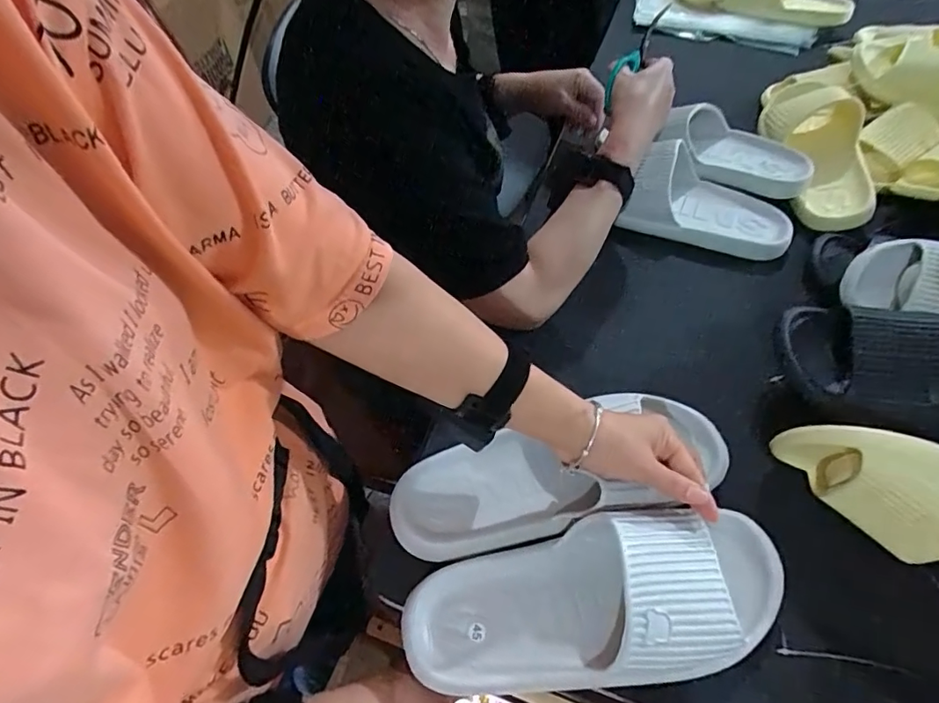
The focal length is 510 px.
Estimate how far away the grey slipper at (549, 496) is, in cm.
44.2
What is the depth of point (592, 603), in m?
0.346
